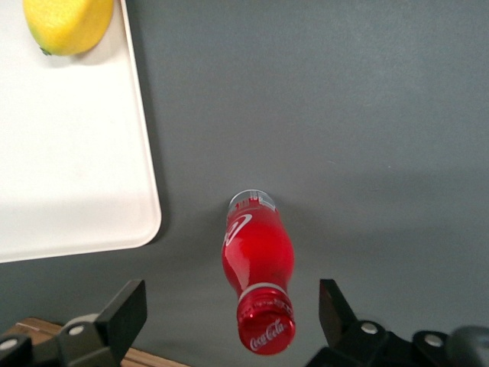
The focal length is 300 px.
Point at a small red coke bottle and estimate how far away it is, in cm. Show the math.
Pixel: (257, 246)
Opposite edges: (225, 272), (292, 271)
Size in pixels = sqrt((292 - 225)^2 + (272 - 271)^2) = 67 px
Actual size: about 4.2 cm
Depth = focal length * actual size / size in pixels = 300 * 4.2 / 67 = 18.8 cm
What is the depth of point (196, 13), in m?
0.271
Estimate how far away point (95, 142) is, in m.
0.285
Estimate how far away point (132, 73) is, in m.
0.275
